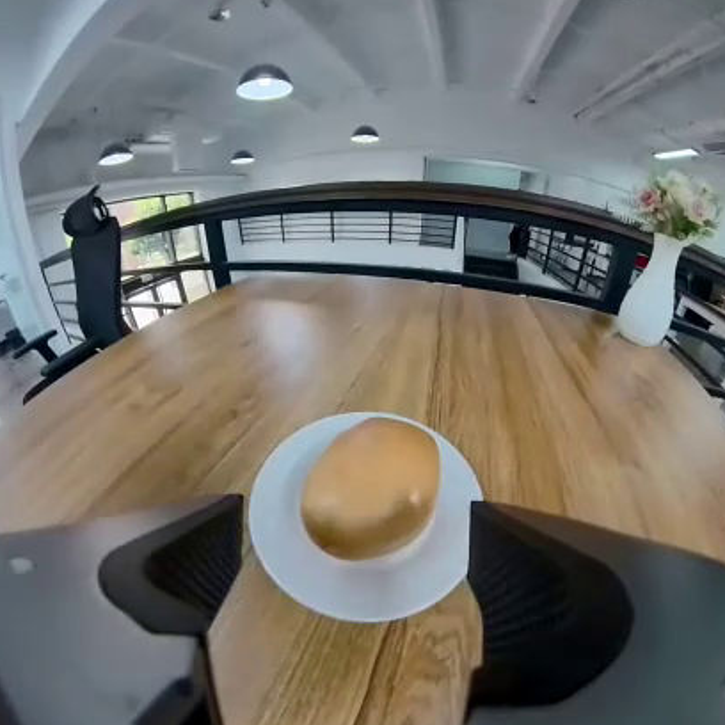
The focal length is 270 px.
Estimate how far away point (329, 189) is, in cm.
64.2
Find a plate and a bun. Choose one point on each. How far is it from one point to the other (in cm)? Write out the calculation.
Plate: pixel (368, 597), depth ≈ 11.8 cm
Bun: pixel (368, 487), depth ≈ 12.4 cm
Difference across the image ≈ 6.5 cm
Depth difference = 12.4 - 11.8 = 0.6 cm
Straight-line distance = √(difference across the image² + depth difference²) = √(6.5² + 0.6²) = 6.5 cm
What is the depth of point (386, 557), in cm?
13.7
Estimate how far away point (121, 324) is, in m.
0.898
